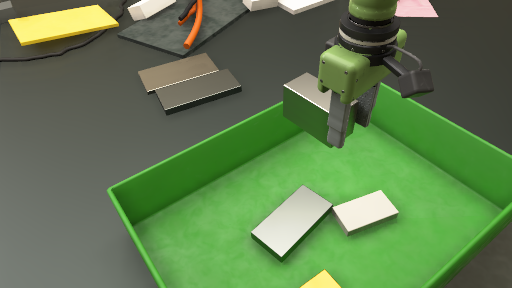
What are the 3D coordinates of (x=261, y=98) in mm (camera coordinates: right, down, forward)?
(18, -148, 1194)

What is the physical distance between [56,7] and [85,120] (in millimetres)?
971

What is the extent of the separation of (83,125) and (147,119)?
0.644 feet

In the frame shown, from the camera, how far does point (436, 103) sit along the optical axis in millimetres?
1136

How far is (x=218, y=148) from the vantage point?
0.88 metres

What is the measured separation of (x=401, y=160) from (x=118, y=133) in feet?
2.65

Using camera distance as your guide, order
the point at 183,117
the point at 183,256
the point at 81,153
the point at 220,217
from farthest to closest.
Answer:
the point at 183,117
the point at 81,153
the point at 220,217
the point at 183,256

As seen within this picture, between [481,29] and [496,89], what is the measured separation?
0.41 metres

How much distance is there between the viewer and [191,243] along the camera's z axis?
0.81 meters

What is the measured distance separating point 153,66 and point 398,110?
876 millimetres

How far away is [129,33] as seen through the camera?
59.88 inches

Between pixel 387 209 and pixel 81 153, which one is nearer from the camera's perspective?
pixel 387 209

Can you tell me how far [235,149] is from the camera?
36.15 inches

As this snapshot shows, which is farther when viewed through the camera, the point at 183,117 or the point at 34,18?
the point at 34,18

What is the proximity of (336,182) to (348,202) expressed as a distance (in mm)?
82

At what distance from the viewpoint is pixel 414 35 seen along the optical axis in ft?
4.73

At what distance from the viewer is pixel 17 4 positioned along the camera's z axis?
1.84 m

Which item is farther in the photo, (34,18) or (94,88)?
(34,18)

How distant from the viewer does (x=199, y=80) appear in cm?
123.9

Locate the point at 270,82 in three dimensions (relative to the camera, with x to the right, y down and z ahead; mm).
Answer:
(50, -210, 1256)

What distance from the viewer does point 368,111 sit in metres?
0.50

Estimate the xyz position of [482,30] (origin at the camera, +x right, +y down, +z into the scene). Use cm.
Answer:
(89.1, -44.6, 144.6)

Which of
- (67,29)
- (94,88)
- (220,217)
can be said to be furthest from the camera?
(67,29)
